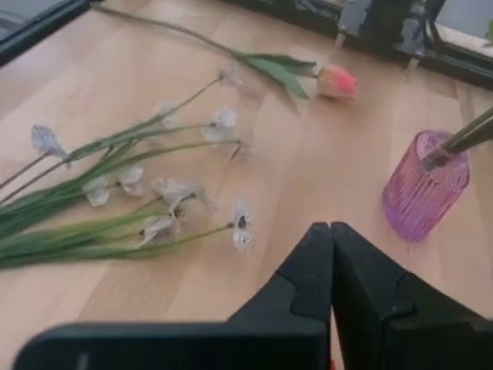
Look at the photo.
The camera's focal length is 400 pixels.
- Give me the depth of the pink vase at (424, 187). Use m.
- 0.287 meters
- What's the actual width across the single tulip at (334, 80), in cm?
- 4.3 centimeters
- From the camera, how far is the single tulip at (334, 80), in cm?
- 43.1 centimeters
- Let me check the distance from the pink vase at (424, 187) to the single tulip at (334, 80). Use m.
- 0.190 meters
